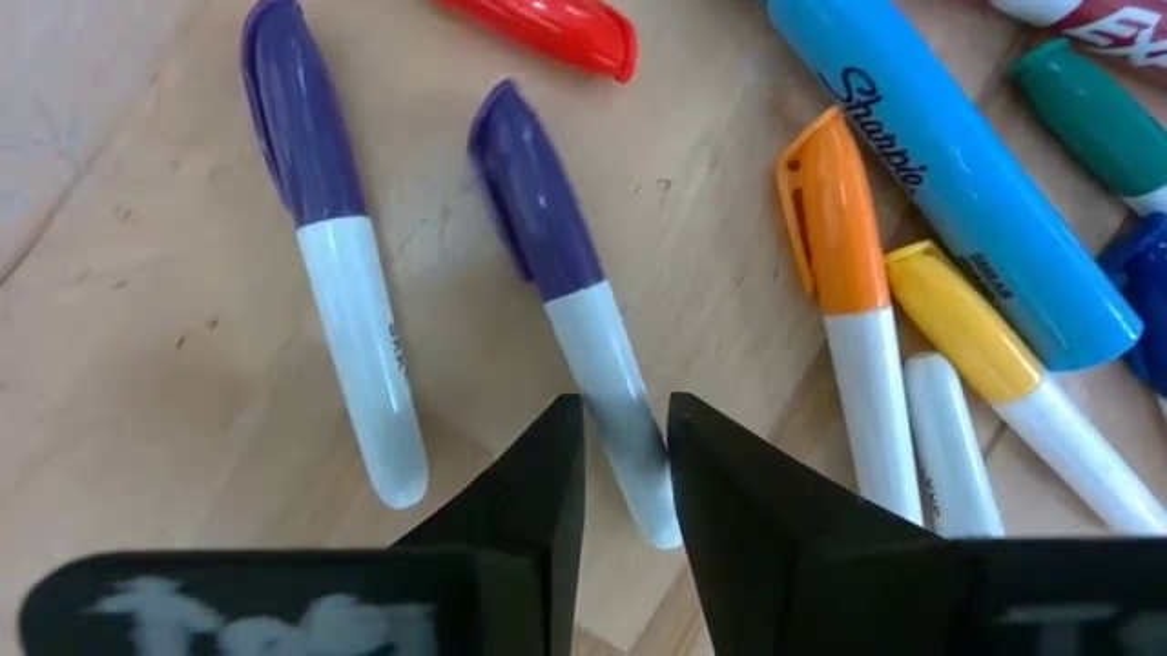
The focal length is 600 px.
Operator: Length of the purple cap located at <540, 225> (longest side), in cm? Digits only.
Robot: 4
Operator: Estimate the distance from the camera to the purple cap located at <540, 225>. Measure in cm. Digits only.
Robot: 10
